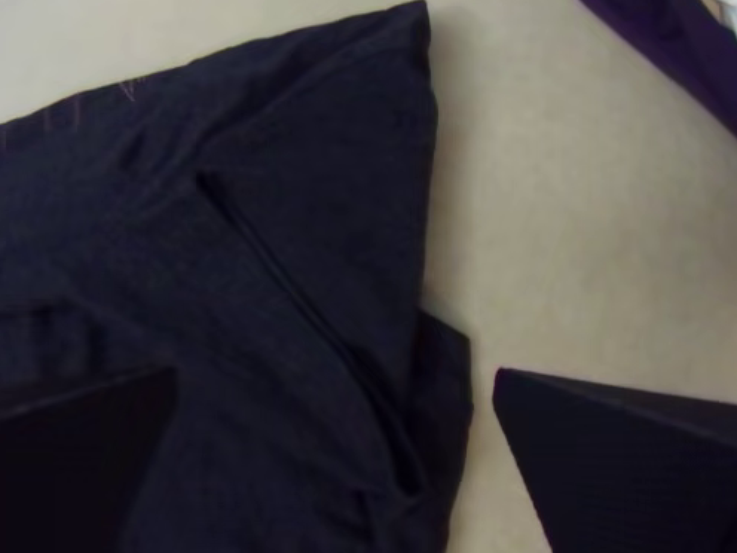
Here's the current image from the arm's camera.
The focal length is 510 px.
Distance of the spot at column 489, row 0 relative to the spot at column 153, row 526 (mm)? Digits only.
344

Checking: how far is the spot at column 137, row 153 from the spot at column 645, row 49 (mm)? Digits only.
294

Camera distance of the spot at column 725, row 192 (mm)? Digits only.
215

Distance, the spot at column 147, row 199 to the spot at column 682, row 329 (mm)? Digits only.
274

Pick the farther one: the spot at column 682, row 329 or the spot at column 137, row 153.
spot at column 137, row 153

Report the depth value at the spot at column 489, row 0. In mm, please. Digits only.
267

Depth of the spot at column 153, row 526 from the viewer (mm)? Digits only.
217

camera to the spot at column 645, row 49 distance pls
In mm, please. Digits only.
237

